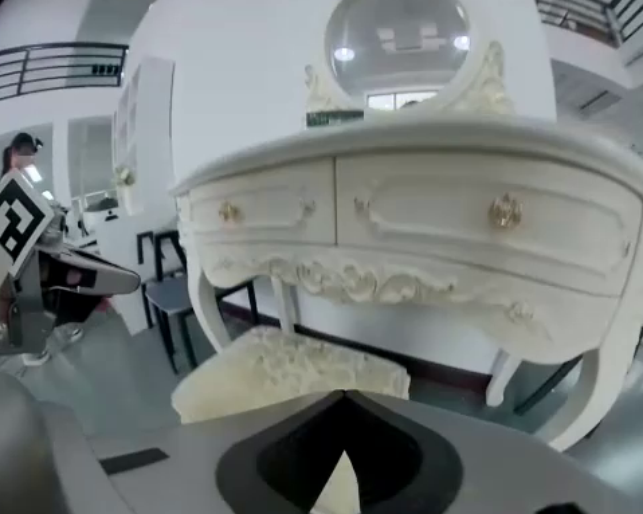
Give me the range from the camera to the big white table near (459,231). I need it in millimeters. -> 182 millimeters
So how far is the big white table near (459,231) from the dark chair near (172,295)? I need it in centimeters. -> 83.1 centimeters
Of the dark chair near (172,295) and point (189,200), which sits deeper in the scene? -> The dark chair near (172,295)
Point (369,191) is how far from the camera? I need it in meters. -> 0.240 meters
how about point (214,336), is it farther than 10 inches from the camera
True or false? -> True
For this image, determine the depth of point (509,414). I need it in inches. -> 15.2 inches
